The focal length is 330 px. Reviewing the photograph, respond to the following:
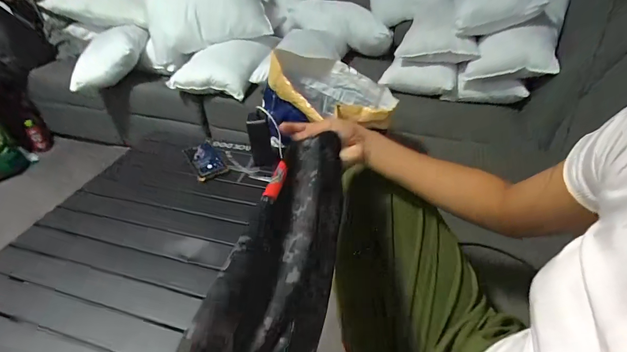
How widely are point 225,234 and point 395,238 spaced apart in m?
0.350

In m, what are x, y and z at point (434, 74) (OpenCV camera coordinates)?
(0.430, -0.360, 1.160)

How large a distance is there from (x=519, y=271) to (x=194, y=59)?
4.114ft

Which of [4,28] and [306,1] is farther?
[4,28]

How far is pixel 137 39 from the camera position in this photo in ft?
4.221

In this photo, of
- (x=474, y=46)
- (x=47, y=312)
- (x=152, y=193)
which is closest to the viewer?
(x=47, y=312)

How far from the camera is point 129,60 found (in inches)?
48.00

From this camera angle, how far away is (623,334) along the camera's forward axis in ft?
0.628

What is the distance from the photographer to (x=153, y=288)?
0.584 meters

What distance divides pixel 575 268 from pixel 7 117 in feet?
7.079

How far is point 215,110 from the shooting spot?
1283 millimetres

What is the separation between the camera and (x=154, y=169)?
823mm

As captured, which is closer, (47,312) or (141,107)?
(47,312)

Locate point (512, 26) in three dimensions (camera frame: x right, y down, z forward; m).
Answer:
(0.588, -0.441, 0.964)

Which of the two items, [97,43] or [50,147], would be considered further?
[50,147]

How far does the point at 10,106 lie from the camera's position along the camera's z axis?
155.7cm

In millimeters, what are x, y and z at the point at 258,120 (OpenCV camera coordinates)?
(-133, -133, 784)

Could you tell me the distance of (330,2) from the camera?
131.1 centimetres

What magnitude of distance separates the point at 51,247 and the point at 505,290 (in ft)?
2.968

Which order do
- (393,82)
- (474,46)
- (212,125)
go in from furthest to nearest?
(212,125) > (393,82) > (474,46)

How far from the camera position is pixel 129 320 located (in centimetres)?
54.1

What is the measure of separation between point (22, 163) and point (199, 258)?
4.953 feet

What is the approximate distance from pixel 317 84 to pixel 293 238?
674mm
